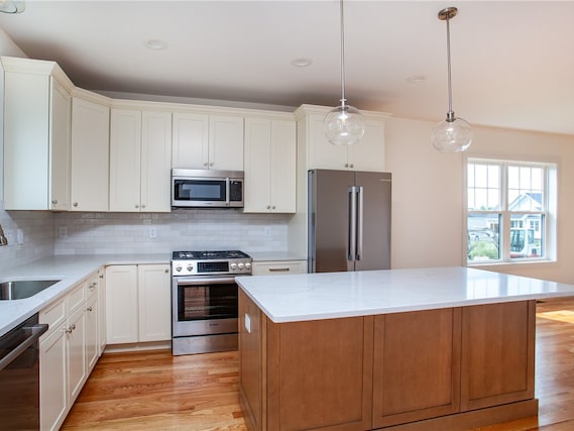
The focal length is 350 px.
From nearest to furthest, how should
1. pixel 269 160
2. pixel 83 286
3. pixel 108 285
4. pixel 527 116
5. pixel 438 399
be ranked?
pixel 438 399 < pixel 83 286 < pixel 108 285 < pixel 269 160 < pixel 527 116

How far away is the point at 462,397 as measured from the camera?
6.87ft

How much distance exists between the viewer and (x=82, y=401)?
2.37 m

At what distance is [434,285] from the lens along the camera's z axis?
2.29 meters

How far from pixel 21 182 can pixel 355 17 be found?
2.67 metres

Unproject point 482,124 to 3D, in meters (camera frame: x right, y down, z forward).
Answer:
(2.81, -1.30, 5.11)

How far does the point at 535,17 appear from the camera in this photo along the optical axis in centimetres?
238

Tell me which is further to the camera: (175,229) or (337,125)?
(175,229)

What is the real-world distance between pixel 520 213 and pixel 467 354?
4.46m

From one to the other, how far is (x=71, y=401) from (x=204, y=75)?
9.15ft

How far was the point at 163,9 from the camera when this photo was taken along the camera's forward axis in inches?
87.7

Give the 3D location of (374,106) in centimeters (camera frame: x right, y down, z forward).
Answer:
(106, -132, 427)

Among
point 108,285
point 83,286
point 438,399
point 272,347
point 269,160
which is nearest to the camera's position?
point 272,347

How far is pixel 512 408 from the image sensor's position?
7.34ft

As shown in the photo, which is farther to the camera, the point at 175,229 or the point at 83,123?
the point at 175,229

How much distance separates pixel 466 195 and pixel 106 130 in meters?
4.70

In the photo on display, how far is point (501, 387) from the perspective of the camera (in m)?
2.21

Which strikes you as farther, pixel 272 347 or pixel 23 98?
pixel 23 98

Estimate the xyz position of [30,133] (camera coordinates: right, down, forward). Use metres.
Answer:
(-1.94, -0.62, 2.58)

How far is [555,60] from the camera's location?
120 inches

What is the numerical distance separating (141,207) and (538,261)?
5.88m

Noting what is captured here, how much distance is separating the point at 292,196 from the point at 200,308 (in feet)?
5.02

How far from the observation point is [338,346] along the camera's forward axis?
1.83 m
